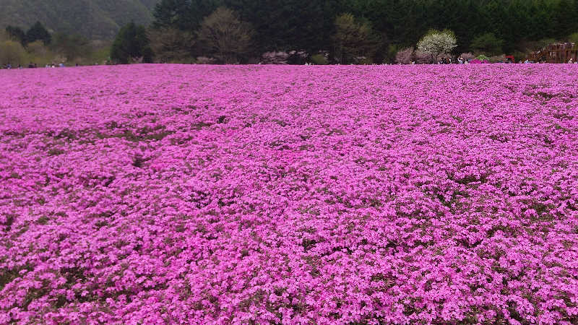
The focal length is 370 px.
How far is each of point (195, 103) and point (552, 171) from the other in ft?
52.7

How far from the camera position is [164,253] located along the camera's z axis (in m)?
8.35

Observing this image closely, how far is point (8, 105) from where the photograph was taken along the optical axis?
67.3 feet

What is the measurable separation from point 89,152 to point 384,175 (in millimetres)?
10547

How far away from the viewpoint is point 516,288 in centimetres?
643

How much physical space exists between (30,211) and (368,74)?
71.8 ft

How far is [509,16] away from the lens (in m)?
63.2

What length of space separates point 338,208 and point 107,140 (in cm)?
1031

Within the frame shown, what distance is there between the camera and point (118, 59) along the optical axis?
70.9 m

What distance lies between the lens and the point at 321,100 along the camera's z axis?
1942cm

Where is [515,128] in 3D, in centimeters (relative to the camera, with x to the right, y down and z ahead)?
(803, -119, 1301)

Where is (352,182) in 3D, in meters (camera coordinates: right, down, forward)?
(1.79, 0.56, 10.38)

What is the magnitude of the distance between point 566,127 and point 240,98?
1490 cm

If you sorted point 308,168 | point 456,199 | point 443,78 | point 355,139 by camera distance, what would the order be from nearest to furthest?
point 456,199, point 308,168, point 355,139, point 443,78

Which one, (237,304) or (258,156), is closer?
(237,304)

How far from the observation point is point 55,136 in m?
15.6

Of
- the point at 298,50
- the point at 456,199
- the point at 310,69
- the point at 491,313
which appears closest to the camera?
the point at 491,313

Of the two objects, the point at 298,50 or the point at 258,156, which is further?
the point at 298,50

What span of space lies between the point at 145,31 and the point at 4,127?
201 ft

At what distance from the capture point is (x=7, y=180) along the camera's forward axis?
11688 millimetres

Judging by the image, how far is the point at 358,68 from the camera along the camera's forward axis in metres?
30.1

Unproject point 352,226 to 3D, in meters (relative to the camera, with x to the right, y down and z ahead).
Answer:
(1.46, 1.48, 8.48)

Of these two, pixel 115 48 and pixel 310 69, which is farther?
pixel 115 48
